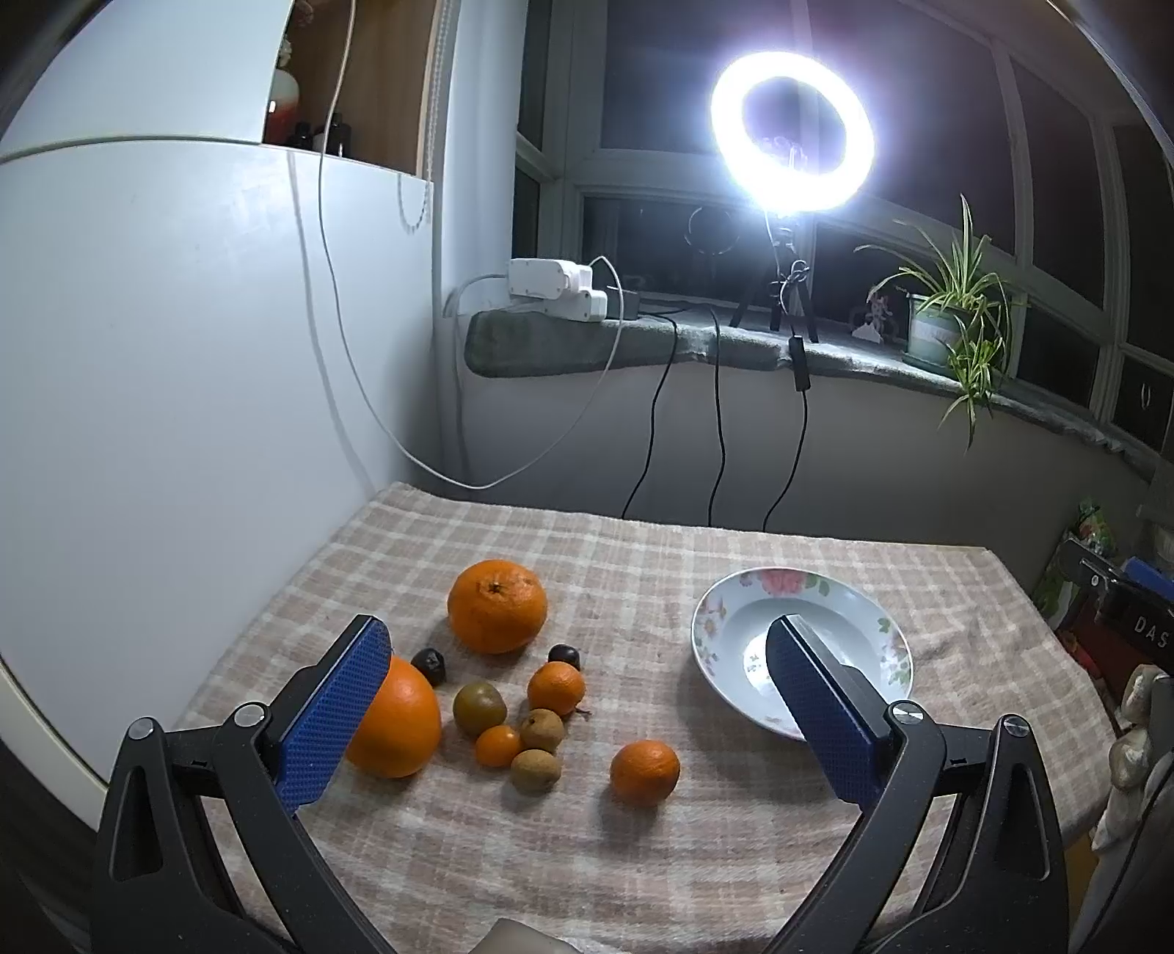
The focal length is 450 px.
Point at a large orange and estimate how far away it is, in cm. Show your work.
Position in the image: (495, 601)
Edge pixels: (447, 606), (547, 606)
Span in the image = 547 - 447 = 100 px
Actual span ≈ 7.1 cm
Distance from the camera = focal length * actual span / span in the image = 450 * 7.1 / 100 = 31.9 cm
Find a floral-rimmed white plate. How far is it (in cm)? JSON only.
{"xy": [739, 607], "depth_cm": 33.3}
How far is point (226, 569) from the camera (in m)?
0.277
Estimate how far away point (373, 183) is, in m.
0.373
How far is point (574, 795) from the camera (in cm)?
21.1
